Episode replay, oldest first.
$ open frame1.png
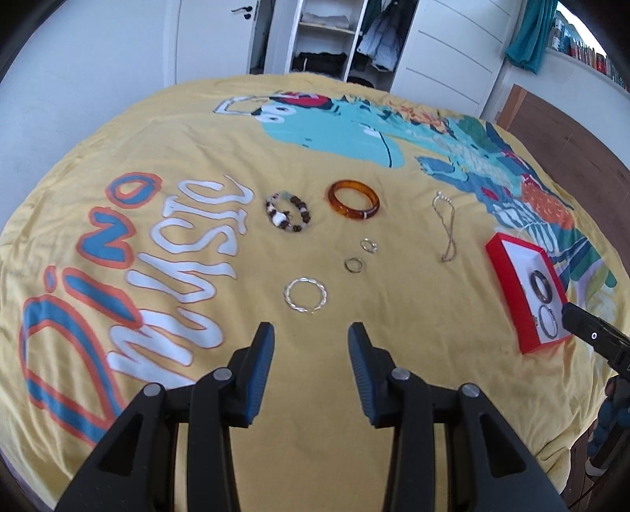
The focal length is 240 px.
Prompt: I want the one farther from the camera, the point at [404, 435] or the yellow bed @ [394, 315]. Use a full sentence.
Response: Between the yellow bed @ [394, 315] and the point at [404, 435], the one that lies farther from the camera is the yellow bed @ [394, 315].

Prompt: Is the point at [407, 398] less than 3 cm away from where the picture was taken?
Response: No

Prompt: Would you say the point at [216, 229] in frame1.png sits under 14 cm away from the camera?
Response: No

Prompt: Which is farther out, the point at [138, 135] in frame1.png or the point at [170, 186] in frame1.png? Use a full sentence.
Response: For the point at [138, 135] in frame1.png versus the point at [170, 186] in frame1.png, the deeper object is the point at [138, 135] in frame1.png.

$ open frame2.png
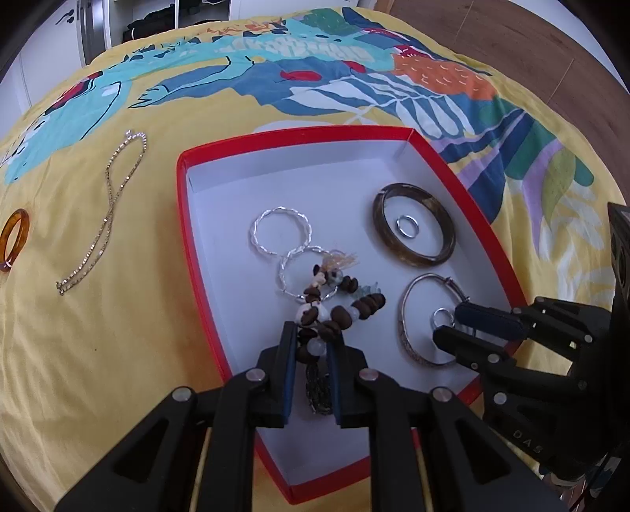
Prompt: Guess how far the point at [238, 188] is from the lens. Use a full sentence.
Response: Measured from the camera, the point at [238, 188] is 16.6 cm away.

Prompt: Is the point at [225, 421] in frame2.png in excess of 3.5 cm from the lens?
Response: Yes

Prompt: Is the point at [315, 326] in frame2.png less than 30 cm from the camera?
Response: Yes

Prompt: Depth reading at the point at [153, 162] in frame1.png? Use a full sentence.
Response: The point at [153, 162] in frame1.png appears at a camera distance of 31.3 cm.

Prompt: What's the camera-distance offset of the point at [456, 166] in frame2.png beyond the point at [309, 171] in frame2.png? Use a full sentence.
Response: The depth gap between the point at [309, 171] in frame2.png and the farther point at [456, 166] in frame2.png is 4.5 cm.

